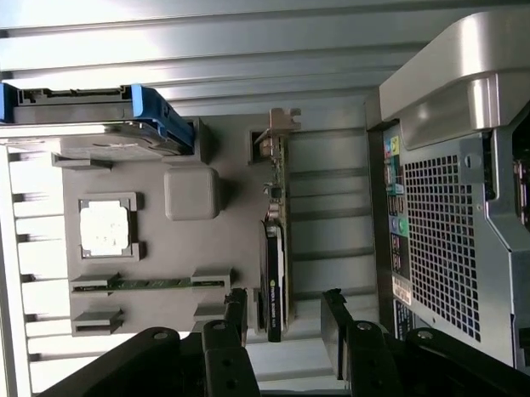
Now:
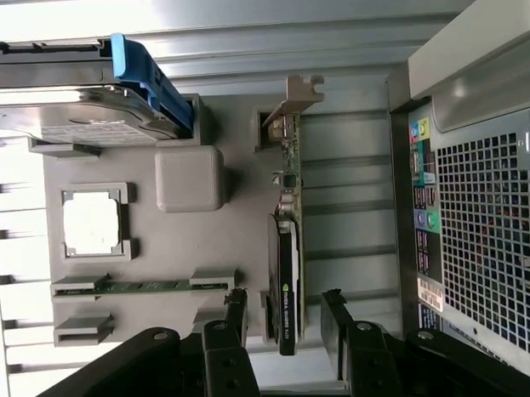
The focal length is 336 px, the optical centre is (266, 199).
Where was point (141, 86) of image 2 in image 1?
[153, 121]
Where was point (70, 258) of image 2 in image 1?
[85, 258]
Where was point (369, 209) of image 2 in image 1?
[350, 215]
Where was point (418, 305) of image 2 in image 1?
[393, 301]
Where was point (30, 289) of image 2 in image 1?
[49, 286]
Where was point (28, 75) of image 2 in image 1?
[66, 113]
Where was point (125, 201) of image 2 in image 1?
[134, 208]
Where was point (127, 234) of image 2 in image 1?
[135, 237]
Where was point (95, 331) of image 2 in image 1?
[108, 323]
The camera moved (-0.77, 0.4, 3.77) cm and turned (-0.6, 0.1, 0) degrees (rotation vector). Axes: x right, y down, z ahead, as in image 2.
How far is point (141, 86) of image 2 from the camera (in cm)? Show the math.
Match in image 1: (153, 121)
Lens distortion: small
With the camera's turn undone = (153, 121) rotated by (0.6, -0.1, 0) degrees = (152, 117)
Disparity in y = 117 - 86 = 31 px
Pixels from centre = 117 - 199 = -82 px
Depth = (focal length * move down - pixels from centre * move ahead) / disparity = (336 * 0.4 - (-82) * 3.77) / 31 = (134.4 - (-309.14)) / 31 = 443.54 / 31 = 14.3 cm
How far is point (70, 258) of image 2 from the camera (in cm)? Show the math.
Match in image 1: (85, 258)
Lens distortion: small
With the camera's turn undone = (85, 258) rotated by (0.6, -0.1, 0) degrees = (85, 254)
Disparity in x = 85 - 70 = 15 px
Pixels from centre = 85 - 266 = -181 px
Depth = (focal length * move right - pixels from centre * move ahead) / disparity = (336 * (-0.77) - (-181) * 3.77) / 15 = (-258.72 - (-682.37)) / 15 = 423.65 / 15 = 28.2 cm
